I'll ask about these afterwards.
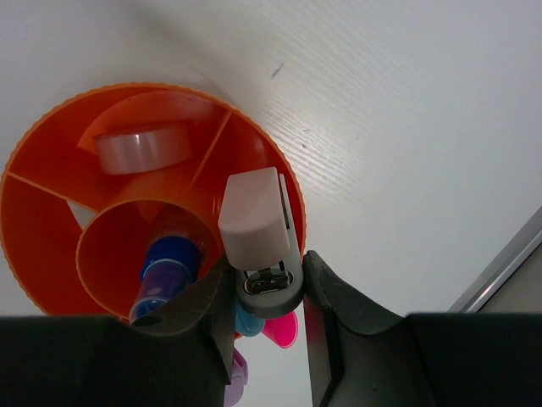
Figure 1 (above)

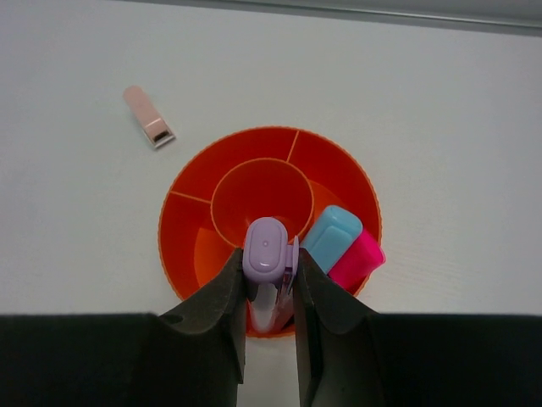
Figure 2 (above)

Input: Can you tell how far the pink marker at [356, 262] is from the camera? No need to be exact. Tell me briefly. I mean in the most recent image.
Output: Somewhere near 8 in.
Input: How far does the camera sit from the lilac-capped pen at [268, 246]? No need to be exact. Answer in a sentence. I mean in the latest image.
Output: I'd say 5 in.
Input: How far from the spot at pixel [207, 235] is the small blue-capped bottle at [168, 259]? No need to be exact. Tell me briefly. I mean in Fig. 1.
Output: About 1 in.
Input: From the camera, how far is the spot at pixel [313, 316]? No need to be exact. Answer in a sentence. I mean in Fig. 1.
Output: The depth is 4 in.
